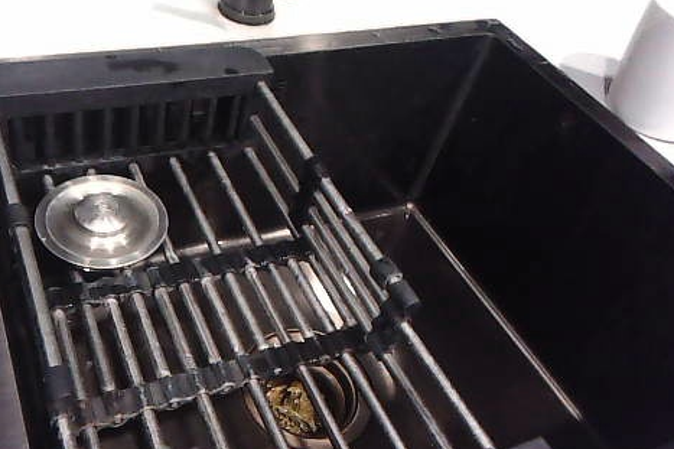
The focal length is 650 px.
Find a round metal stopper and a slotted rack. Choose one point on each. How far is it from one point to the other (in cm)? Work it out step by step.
Round metal stopper: pixel (100, 221), depth ≈ 42.9 cm
Slotted rack: pixel (302, 293), depth ≈ 43.8 cm
Gap across the image ≈ 14.2 cm
Depth gap = 43.8 − 42.9 = 0.9 cm
Straight-line distance = √(gap across the image² + depth gap²) = √(14.2² + 0.9²) = 14.2 cm
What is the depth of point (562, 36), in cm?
61.6
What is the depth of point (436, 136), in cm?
65.2
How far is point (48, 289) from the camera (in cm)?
40.4
